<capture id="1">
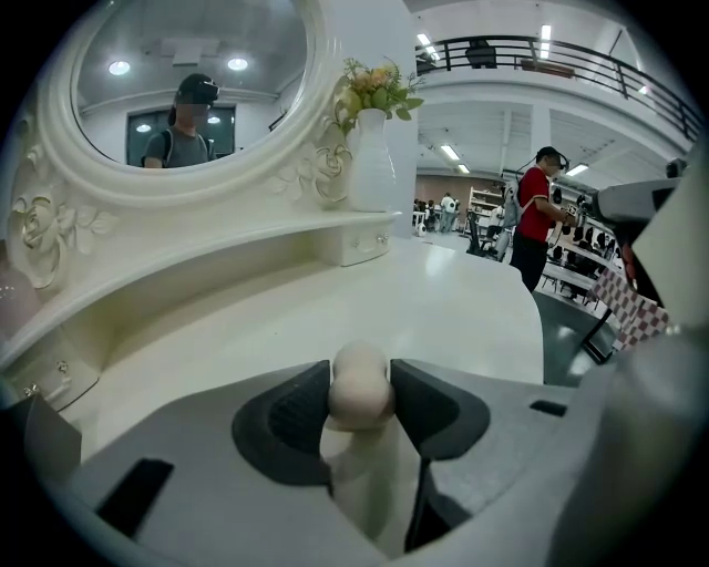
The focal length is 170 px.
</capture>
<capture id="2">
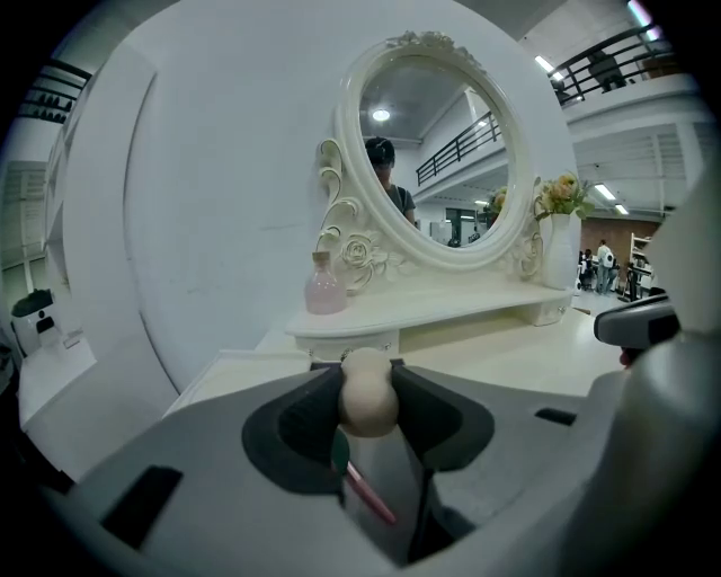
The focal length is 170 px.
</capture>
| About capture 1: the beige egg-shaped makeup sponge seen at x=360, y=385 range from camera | 0.081 meters. |
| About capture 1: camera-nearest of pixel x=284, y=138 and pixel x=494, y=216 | Pixel x=284, y=138. |
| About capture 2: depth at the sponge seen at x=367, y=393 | 0.079 meters. |
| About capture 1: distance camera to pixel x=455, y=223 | 4.297 meters. |
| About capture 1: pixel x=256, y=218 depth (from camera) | 0.247 meters. |
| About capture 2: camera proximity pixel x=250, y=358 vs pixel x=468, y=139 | Pixel x=250, y=358. |
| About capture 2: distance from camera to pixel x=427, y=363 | 0.272 meters. |
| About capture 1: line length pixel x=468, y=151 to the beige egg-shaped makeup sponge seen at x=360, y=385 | 4.966 meters. |
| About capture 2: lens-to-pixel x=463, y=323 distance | 0.389 meters. |
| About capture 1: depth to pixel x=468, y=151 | 2.948 meters. |
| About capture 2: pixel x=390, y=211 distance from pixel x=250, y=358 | 0.338 meters. |
